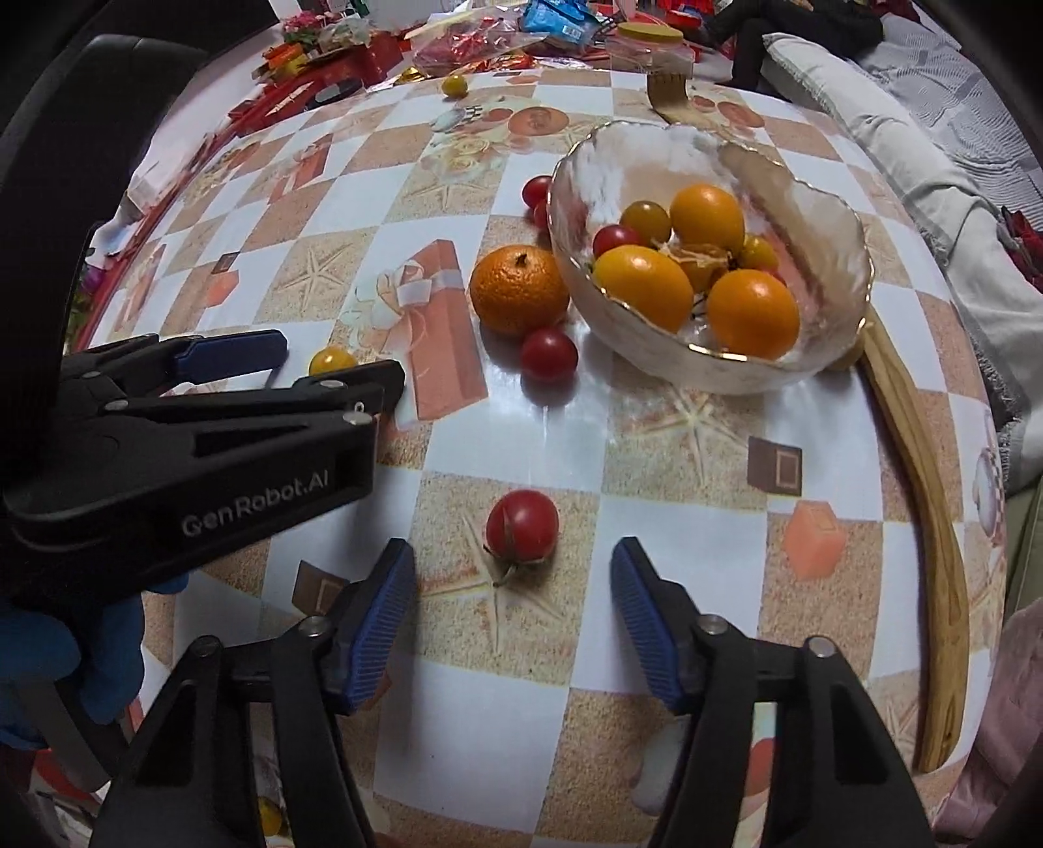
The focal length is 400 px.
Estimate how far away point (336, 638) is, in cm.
7.2
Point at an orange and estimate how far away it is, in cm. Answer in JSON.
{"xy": [519, 293], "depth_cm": 13.1}
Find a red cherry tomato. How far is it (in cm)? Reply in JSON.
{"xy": [548, 351], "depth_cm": 13.3}
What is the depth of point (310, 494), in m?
0.079
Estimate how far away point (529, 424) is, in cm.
14.3
